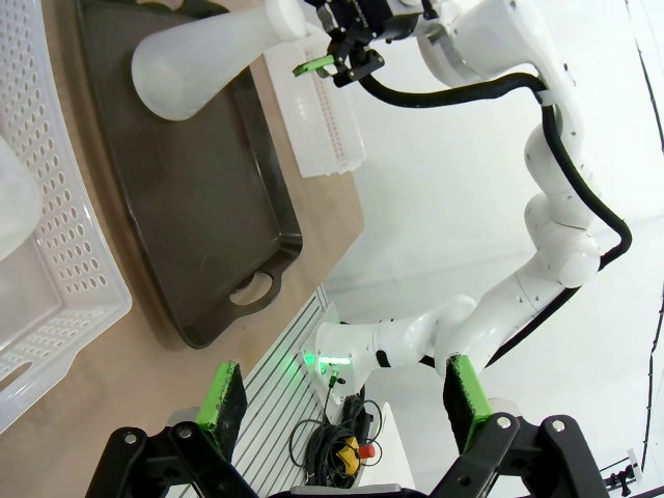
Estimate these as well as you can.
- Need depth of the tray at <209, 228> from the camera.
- Around 41.1 cm.
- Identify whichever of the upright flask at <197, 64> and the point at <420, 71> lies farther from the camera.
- My answer is the point at <420, 71>.
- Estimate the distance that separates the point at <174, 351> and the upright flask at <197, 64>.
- 27.0 cm or so.
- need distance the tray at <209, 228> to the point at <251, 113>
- Roughly 19.2 cm in a straight line.
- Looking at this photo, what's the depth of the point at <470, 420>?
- 9.9 cm from the camera.
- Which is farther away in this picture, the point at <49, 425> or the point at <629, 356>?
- Farther: the point at <629, 356>
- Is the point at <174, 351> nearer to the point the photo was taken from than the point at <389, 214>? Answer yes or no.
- yes
